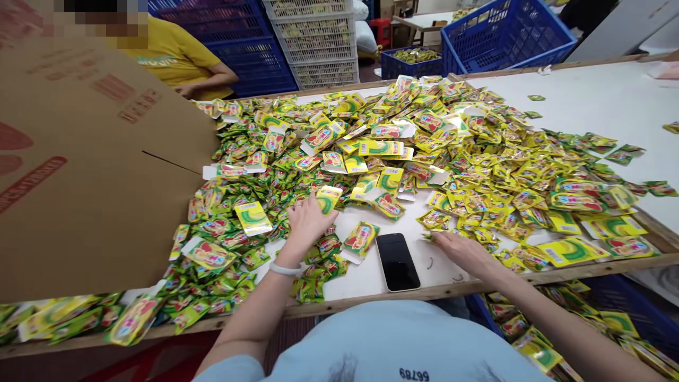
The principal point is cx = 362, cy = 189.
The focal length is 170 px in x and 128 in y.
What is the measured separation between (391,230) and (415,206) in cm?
11.3

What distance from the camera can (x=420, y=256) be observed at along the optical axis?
1.297 ft

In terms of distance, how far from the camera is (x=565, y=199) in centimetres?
41.2

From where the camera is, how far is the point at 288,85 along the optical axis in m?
1.434

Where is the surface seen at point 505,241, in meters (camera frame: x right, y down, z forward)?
(0.341, 0.165, 0.402)

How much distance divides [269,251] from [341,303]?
0.760 ft

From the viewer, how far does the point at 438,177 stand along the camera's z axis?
1.476 ft

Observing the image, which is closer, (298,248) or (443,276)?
(298,248)

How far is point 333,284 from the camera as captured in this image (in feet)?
1.244

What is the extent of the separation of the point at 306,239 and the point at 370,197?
19.0cm

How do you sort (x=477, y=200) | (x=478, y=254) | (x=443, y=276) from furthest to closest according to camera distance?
(x=477, y=200) > (x=443, y=276) > (x=478, y=254)

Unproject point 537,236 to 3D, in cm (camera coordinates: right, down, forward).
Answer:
(44.1, 15.6, 42.5)

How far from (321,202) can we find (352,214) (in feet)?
0.359

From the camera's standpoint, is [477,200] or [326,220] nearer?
[326,220]

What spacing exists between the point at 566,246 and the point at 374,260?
43.2 centimetres

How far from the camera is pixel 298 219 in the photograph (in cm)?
35.1

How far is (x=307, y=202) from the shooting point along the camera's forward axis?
38.5 cm

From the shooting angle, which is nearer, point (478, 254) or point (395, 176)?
point (478, 254)

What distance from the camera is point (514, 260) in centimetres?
37.4

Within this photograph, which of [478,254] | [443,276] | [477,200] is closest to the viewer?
[478,254]

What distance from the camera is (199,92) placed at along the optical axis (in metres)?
0.942

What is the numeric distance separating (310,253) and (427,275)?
27.6 centimetres

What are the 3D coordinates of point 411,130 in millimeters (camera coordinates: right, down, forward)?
(135, -214, 464)
